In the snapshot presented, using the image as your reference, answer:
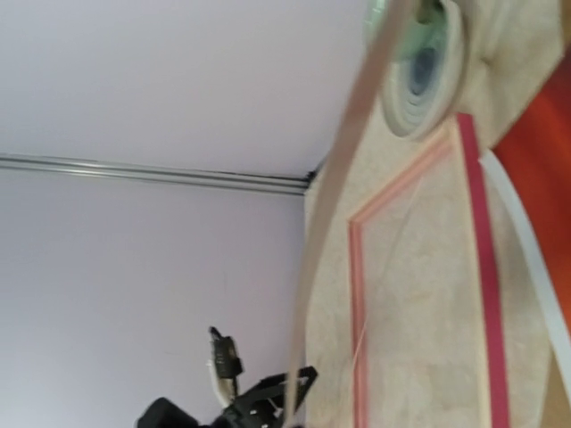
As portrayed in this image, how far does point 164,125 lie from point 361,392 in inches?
23.81

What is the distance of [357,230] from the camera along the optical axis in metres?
0.722

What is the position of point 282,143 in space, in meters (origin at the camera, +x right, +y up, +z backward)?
(0.003, 0.147, -0.934)

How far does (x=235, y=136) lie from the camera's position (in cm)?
91.1

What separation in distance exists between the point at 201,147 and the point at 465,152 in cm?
64.4

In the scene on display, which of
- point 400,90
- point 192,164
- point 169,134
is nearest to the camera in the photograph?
point 400,90

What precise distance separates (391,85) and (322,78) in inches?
5.63

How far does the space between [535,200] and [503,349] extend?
13.1cm

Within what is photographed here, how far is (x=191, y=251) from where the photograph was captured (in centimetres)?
102.8

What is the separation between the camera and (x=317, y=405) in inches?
33.60

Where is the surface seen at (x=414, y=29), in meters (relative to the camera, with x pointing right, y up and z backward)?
(0.144, 0.200, -0.462)

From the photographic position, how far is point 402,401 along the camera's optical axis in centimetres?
52.9

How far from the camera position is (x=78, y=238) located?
97.7 cm

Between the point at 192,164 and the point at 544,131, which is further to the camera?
the point at 192,164

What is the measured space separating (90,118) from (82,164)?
21.6 cm

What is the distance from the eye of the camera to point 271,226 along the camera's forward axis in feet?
3.576

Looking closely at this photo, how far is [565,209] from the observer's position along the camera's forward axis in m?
0.309

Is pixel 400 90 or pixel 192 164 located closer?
pixel 400 90

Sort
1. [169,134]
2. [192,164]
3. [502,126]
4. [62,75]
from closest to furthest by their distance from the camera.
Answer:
[502,126] → [62,75] → [169,134] → [192,164]

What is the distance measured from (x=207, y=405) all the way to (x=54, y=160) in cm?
65.9

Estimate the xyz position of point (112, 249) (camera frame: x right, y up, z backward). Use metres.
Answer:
(-0.378, -0.078, -0.988)

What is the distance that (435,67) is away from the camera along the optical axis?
1.644 feet

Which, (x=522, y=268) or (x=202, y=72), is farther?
(x=202, y=72)
